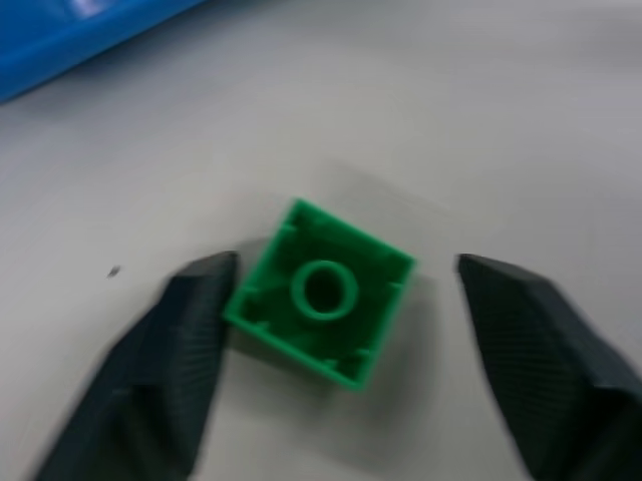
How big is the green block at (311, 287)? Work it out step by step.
True size ≈ 3.2 cm
Edges: (260, 260), (388, 327)
Apparent size = √((388 - 260)² + (327 - 260)²) = 144 px
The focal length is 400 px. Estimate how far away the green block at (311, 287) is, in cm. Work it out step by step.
Depth = focal length × true size / apparent size = 400 × 3.2 / 144 = 8.9 cm
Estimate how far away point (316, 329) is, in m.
0.097
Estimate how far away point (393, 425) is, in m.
0.092
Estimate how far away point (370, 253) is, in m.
0.096
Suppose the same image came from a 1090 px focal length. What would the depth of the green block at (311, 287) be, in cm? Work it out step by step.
Depth = focal length × true size / apparent size = 1090 × 3.2 / 144 = 24.2 cm
